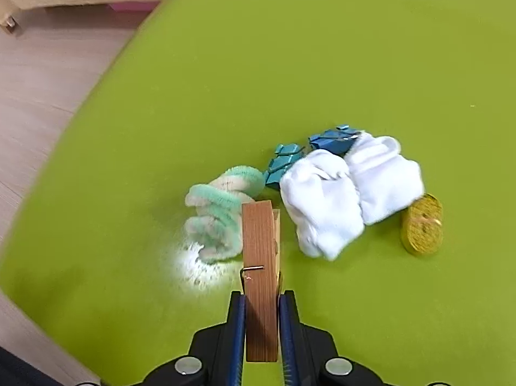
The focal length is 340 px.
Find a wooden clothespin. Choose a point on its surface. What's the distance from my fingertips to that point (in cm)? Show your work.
Where the fingertips would meet: pixel (261, 312), depth ≈ 12.9 cm
Wooden clothespin: pixel (260, 276), depth ≈ 12.2 cm
Forward = object depth - fingertip depth = 12.2 - 12.9 = -0.7 cm
Right of the fingertips ≈ -0.1 cm
Down from the fingertips ≈ -1.6 cm
Total distance = √(forward² + right² + down²) = √((-0.7)² + (-0.1)² + (-1.6)²) = 1.7 cm
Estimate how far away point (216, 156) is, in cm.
19.5
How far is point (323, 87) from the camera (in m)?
0.200
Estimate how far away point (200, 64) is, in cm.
22.2
